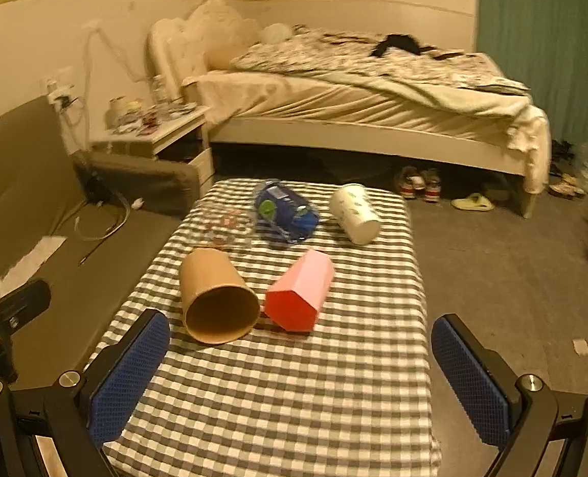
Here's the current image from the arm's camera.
Q: whether the pink faceted cup at (302, 293) is farther from the viewer than the bed at (364, 99)
Return a boolean.
A: False
Q: whether the white cup at (356, 214) is farther from the viewer than pixel (302, 435)
Return a boolean.
A: True
Q: whether the checkered table at (302, 416) is farther from the viewer than the blue cup at (285, 212)
Return a boolean.
A: False
Q: whether pixel (296, 292) is farther from the viewer than pixel (44, 129)
Return a boolean.
A: False
Q: whether pixel (349, 275) is farther from the viewer than pixel (128, 430)
Return a boolean.
A: True
Q: whether pixel (338, 388) is farther from the viewer than pixel (219, 261)
Return a boolean.
A: False
